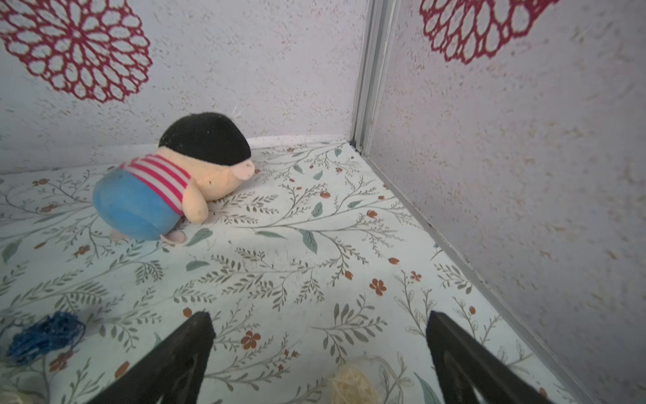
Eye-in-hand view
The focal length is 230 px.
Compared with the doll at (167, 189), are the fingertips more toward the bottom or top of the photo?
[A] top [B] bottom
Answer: [B] bottom
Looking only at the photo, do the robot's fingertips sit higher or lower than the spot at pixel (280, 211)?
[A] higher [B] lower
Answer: [B] lower
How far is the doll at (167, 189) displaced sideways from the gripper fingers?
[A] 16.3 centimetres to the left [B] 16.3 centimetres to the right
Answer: [A] 16.3 centimetres to the left
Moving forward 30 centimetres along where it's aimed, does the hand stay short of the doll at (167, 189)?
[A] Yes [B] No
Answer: [B] No
